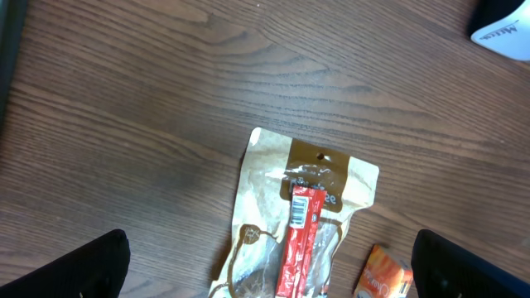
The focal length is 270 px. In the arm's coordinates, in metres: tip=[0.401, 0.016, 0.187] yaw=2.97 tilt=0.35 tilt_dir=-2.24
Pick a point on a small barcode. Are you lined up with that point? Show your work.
Small barcode: pixel (299, 207)
Going straight down, the gripper lands at: (234, 154)
Offset right in the picture ≈ 0.061 m
Offset up in the picture ≈ -0.048 m
Picture right, in the arm's axes = (cos(yaw), sin(yaw)) = (cos(2.97), sin(2.97)) = (-0.985, 0.171)
Picture up, in the arm's axes = (-sin(yaw), cos(yaw)) = (-0.171, -0.985)
Move = offset right · picture right + offset up · picture up = 0.061 · (-0.985, 0.171) + (-0.048) · (-0.171, -0.985) = (-0.052, 0.058) m
Goal = tip + move = (0.401, 0.016) + (-0.052, 0.058) = (0.349, 0.074) m
Length of the move = √((-0.052)² + 0.058²) = 0.078 m
Lined up (within 0.02 m)? 0.078 ≥ 0.02, so no
